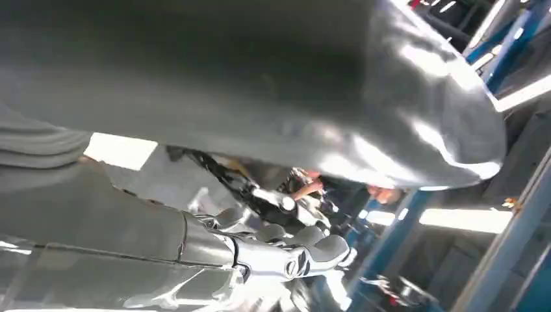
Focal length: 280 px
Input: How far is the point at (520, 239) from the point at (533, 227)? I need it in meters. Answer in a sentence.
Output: A straight line from the point at (520, 239) to the point at (533, 227) would be 0.134 meters long.
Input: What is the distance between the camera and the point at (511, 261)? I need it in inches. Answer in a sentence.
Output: The z-distance from the camera to the point at (511, 261) is 77.5 inches.
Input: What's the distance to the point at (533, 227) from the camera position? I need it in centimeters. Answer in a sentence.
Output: The point at (533, 227) lies at roughly 200.0 centimeters from the camera.
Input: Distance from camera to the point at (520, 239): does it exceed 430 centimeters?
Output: No
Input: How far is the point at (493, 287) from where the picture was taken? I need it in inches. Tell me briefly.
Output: The point at (493, 287) sits 76.6 inches from the camera.
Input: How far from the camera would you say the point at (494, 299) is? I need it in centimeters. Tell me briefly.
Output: The point at (494, 299) sits 193.8 centimeters from the camera.
